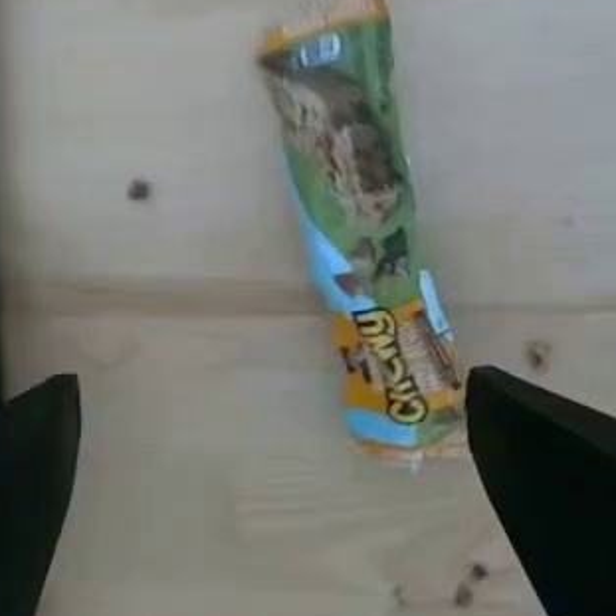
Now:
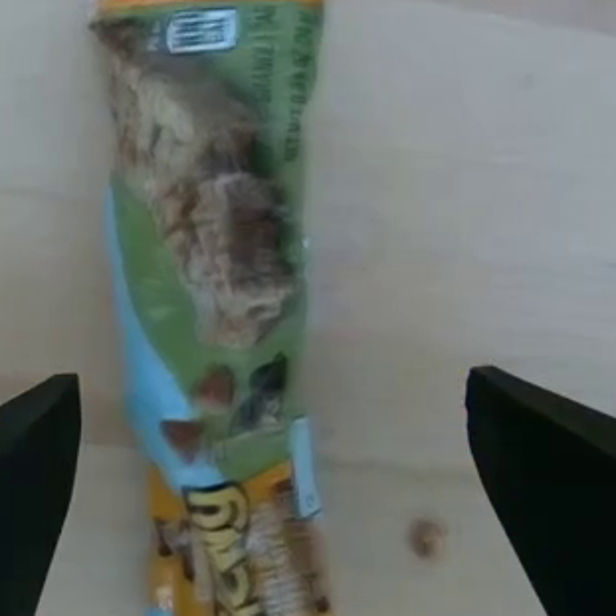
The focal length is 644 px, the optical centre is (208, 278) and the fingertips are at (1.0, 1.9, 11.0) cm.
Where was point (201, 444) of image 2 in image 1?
[358, 285]
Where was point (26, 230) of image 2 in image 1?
[237, 189]
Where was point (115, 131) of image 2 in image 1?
[281, 117]
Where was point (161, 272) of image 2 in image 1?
[320, 191]
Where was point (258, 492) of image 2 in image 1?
[402, 315]
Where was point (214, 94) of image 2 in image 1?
[333, 82]
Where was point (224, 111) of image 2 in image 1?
[341, 91]
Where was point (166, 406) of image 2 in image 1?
[335, 267]
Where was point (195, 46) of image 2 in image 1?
[318, 59]
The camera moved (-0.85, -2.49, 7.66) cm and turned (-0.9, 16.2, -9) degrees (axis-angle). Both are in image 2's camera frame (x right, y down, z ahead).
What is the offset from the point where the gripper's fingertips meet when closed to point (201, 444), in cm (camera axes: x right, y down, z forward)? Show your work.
In image 1: (358, 285)
Lens distortion: small
Without the rotation = (358, 285) rotated by (0.9, -16.2, 9) degrees = (172, 283)
Shift in y = 283 - 444 = -161 px
Pixels from centre = 283 - 278 = 5 px
Depth = (focal length * move down - pixels from centre * move ahead) / shift = (644 * (-2.49) - 5 * 7.66) / (-161) = (-1603.56 - 38.3) / (-161) = -1641.86 / (-161) = 10.2 cm
Right of the camera = (x - centre x) * depth / focal length = (201 - 208) * 10.2 / 644 = -0.1 cm
Down from the camera = (y - centre y) * depth / focal length = (444 - 278) * 10.2 / 644 = 2.6 cm
Offset = (right, down, depth) - fingertips = (-0.1, 2.6, 10.2) - (1.0, 1.9, 11.0) = (-1.1, 0.7, -0.8) cm
Between the fingers? yes
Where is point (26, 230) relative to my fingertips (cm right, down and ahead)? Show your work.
In image 1: (237, 189)
Lens distortion: small
Without the rotation = (237, 189) rotated by (0.9, -16.2, 9) degrees = (68, 167)
Shift in y = 167 - 230 = -63 px
Pixels from centre = 167 - 278 = -111 px
Depth = (focal length * move down - pixels from centre * move ahead) / shift = (644 * (-2.49) - (-111) * 7.66) / (-63) = (-1603.56 - (-850.26)) / (-63) = -753.3 / (-63) = 12.0 cm
Right of the camera = (x - centre x) * depth / focal length = (26 - 208) * 12.0 / 644 = -3.4 cm
Down from the camera = (y - centre y) * depth / focal length = (230 - 278) * 12.0 / 644 = -0.9 cm
Offset = (right, down, depth) - fingertips = (-3.4, -0.9, 12.0) - (1.0, 1.9, 11.0) = (-4.4, -2.8, 1.0) cm
Between the fingers? no
